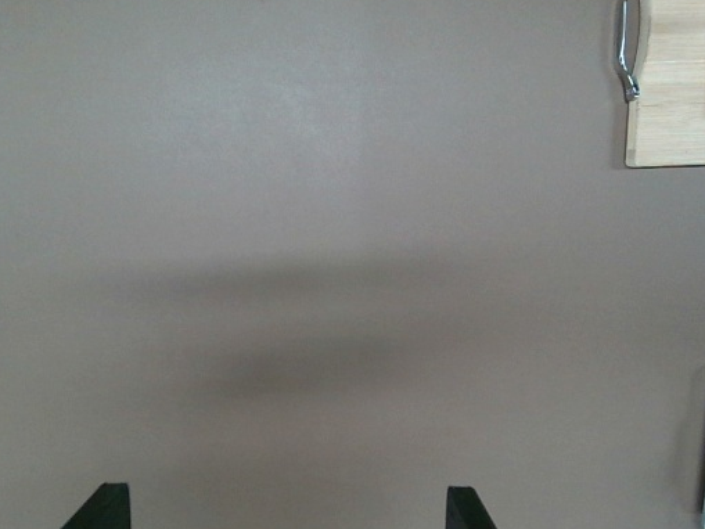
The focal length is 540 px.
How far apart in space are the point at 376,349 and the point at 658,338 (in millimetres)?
292

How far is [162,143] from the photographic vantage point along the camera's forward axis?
47.5cm

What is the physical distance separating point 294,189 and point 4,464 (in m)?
0.40

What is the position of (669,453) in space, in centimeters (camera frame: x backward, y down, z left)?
(-58.4, 20.5, -34.3)

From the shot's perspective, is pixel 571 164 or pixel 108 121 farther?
pixel 571 164

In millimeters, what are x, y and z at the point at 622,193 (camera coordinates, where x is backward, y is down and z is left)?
(-528, -67, -257)

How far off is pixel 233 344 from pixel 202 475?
146 millimetres

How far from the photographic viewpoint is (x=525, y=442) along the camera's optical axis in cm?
56.3

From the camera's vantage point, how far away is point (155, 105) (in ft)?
1.54

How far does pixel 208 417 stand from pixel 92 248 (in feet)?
0.65

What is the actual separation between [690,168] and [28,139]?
61.1 centimetres

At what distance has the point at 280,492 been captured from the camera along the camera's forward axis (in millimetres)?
543

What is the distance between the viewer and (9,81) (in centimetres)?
45.2

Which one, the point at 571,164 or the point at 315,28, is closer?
the point at 315,28

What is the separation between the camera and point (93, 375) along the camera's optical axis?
502mm

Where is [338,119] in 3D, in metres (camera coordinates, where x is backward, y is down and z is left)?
(-0.488, -0.129, 0.013)

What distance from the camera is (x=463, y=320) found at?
0.53 meters

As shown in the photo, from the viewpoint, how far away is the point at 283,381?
52.3 cm

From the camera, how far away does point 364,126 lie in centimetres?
49.2

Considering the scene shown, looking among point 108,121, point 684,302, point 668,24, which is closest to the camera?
point 108,121

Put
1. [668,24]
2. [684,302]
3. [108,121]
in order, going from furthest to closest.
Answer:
[684,302]
[668,24]
[108,121]

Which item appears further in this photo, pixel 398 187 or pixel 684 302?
pixel 684 302

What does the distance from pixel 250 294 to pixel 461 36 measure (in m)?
0.30
